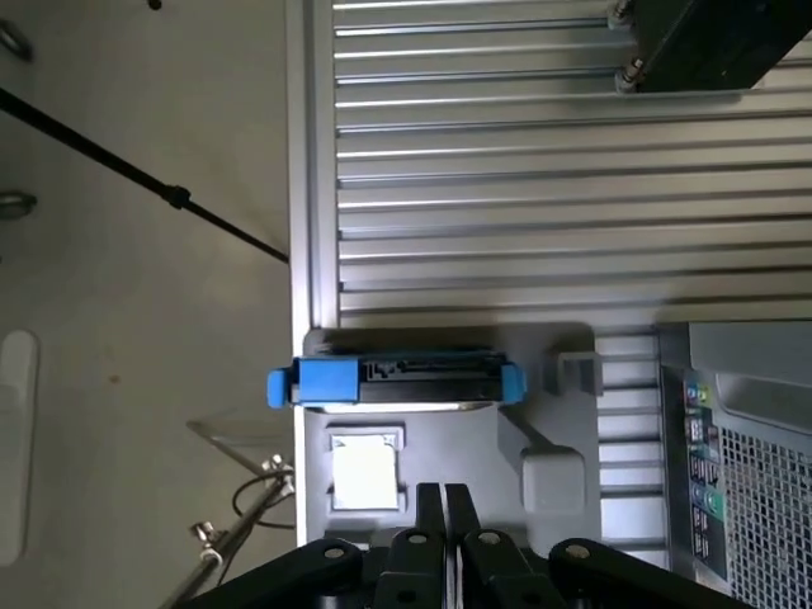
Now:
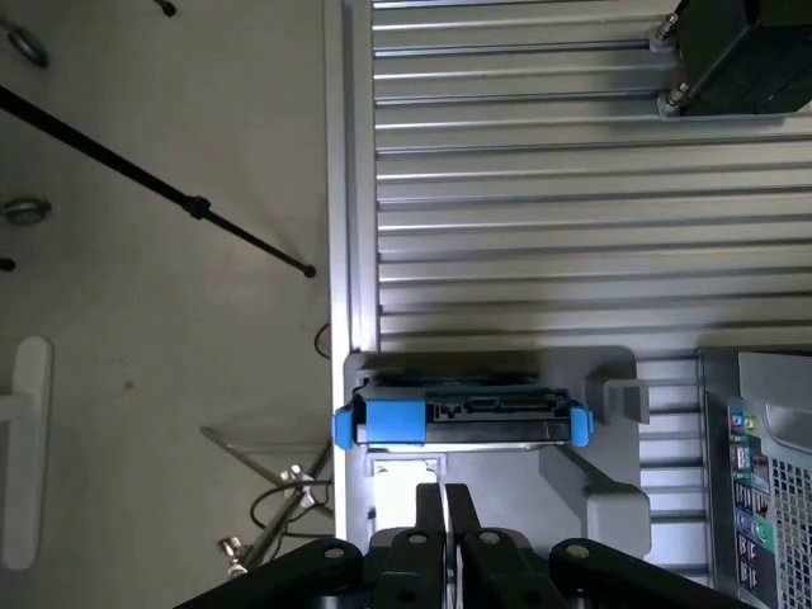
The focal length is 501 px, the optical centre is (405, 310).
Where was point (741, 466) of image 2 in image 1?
[695, 438]
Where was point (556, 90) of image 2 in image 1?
[516, 68]
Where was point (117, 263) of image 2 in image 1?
[103, 257]
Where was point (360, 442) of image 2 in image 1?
[295, 402]
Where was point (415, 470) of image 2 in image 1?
[374, 445]
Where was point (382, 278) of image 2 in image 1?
[342, 255]
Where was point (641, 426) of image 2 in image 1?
[599, 401]
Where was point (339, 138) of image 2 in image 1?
[300, 117]
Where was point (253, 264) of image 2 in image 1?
[239, 258]
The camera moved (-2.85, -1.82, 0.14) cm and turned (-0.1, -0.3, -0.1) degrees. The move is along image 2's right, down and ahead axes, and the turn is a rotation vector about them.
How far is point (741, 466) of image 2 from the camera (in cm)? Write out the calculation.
Match in image 1: (695, 438)
Lens distortion: small
Without the rotation = (695, 438) rotated by (0.1, 0.3, 0.1) degrees = (698, 438)
Shift in x = 698 - 741 = -43 px
Pixels from centre = 698 - 405 = 293 px
Depth = (focal length * move right - pixels from centre * move ahead) / shift = (501 * (-2.85) - 293 * 0.14) / (-43) = (-1427.85 - 41.02) / (-43) = -1468.87 / (-43) = 34.2 cm
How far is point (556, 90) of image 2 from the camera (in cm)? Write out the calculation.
Match in image 1: (516, 68)
Lens distortion: small
Without the rotation = (516, 68) rotated by (0.1, 0.3, 0.1) degrees = (519, 67)
Shift in x = 519 - 556 = -37 px
Pixels from centre = 519 - 405 = 114 px
Depth = (focal length * move right - pixels from centre * move ahead) / shift = (501 * (-2.85) - 114 * 0.14) / (-37) = (-1427.85 - 15.96) / (-37) = -1443.81 / (-37) = 39.0 cm
